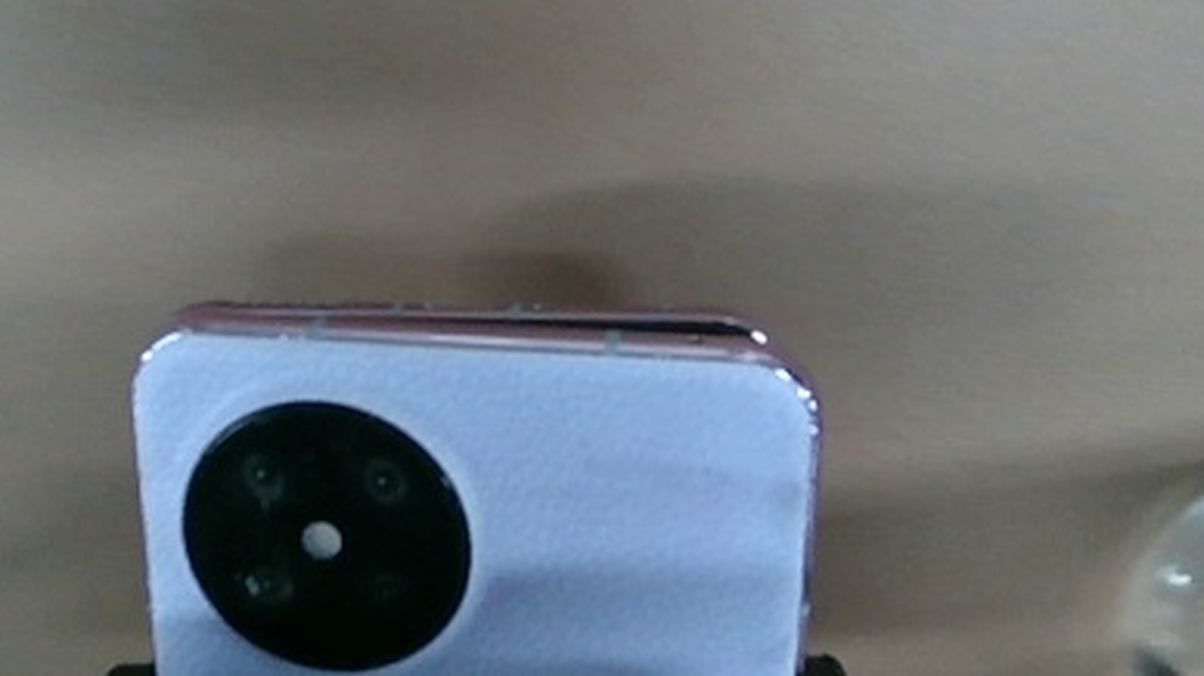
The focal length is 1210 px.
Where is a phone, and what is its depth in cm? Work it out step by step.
Location: (482, 556)
Edges: (157, 648), (802, 655)
Span in pixels = sqrt((802 - 157)^2 + (655 - 648)^2) = 645 px
Actual span ≈ 7.4 cm
Depth = focal length * actual span / span in pixels = 1210 * 7.4 / 645 = 13.9 cm
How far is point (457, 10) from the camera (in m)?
0.178
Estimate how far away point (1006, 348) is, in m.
0.188
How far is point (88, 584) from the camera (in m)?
0.205
